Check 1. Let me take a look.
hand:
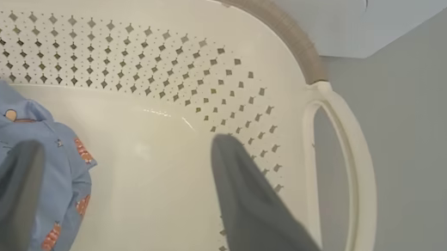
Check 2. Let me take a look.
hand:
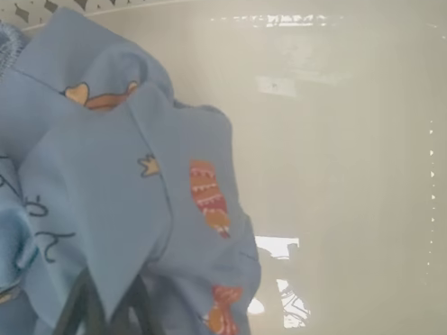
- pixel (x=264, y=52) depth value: 19 cm.
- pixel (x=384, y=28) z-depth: 19 cm.
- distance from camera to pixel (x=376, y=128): 19 cm.
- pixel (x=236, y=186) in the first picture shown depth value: 9 cm.
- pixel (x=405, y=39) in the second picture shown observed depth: 19 cm.
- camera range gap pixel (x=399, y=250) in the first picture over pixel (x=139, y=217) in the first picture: 5 cm.
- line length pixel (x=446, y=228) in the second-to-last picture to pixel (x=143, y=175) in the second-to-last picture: 25 cm.
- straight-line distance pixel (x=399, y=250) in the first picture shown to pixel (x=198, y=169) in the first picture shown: 17 cm.
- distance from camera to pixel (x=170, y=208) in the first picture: 33 cm.
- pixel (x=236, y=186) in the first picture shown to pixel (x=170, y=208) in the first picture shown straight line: 26 cm.
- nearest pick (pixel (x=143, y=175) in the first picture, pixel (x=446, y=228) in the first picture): Pixel (x=143, y=175) in the first picture.
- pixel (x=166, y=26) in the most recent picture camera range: 18 cm.
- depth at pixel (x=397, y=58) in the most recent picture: 19 cm.
